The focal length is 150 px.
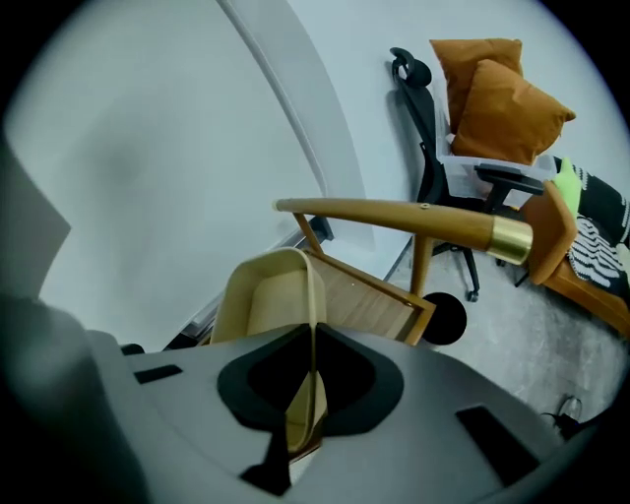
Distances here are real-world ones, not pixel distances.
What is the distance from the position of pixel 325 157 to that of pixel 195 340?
3.204 feet

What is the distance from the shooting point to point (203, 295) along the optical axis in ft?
1.293

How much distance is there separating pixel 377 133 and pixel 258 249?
563 millimetres

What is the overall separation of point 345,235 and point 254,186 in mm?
463

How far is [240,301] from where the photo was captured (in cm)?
16.0

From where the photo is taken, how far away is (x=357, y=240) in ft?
2.141

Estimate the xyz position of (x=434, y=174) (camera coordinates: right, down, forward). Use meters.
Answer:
(0.520, -0.334, 0.489)

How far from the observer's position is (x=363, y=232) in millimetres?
585

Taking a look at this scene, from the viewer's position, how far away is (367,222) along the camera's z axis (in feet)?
0.507

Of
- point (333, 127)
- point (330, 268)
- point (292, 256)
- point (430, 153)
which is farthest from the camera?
point (430, 153)

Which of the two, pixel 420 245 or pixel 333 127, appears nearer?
pixel 420 245

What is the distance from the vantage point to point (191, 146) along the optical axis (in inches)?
10.07

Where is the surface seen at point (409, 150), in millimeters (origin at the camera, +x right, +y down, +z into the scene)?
(500, -531, 599)

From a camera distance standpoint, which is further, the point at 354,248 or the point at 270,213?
the point at 354,248

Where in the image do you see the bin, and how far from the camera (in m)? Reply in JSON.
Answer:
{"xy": [444, 316], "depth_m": 0.546}

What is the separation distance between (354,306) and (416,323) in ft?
0.304

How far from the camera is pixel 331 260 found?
301 millimetres

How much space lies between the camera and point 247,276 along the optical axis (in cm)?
16.8
